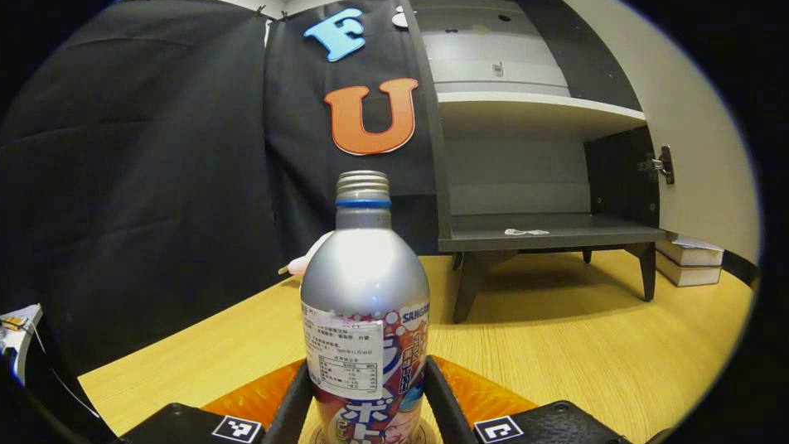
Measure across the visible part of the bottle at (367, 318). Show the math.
Physical size ~ 5.1 cm
Opposite edges: (303, 318), (428, 318)
Apparent size = 428 - 303 = 125 px
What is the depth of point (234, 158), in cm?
70.3
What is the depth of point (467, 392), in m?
0.094
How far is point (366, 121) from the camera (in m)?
0.707
